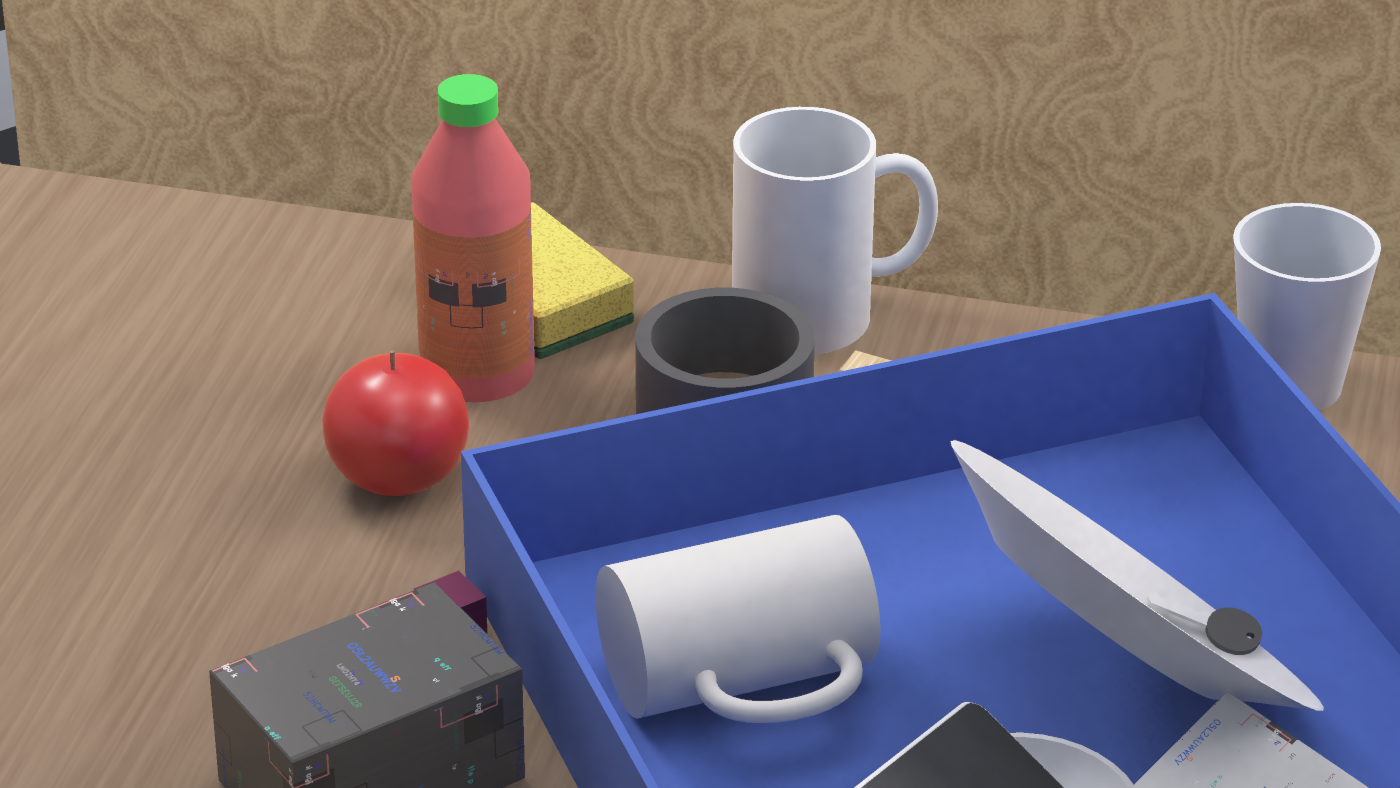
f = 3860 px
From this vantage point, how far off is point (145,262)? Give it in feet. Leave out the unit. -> 6.9
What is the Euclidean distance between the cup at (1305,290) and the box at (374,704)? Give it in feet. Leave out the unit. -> 1.8
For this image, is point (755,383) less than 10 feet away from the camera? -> yes
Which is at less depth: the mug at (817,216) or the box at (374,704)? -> box
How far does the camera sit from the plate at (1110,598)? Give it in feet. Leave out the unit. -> 5.4
